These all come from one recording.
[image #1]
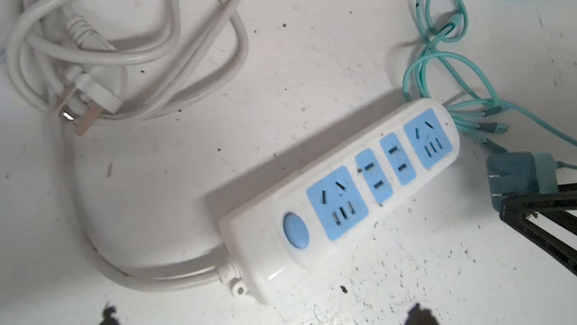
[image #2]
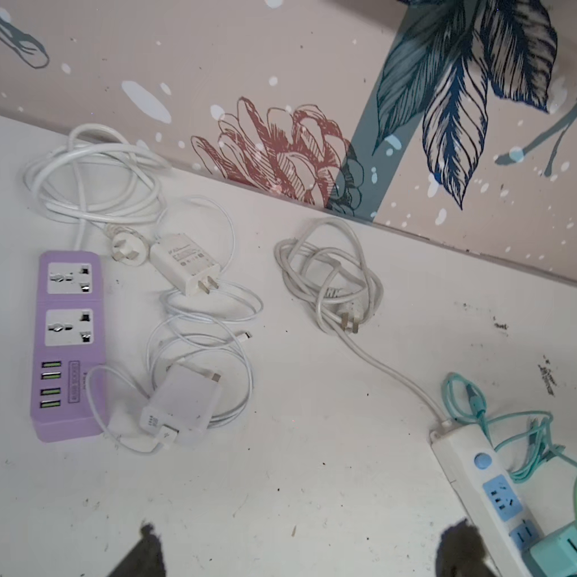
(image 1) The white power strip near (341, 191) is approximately 2.0 in in width.
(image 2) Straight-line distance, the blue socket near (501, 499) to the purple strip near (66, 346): 16.2 in.
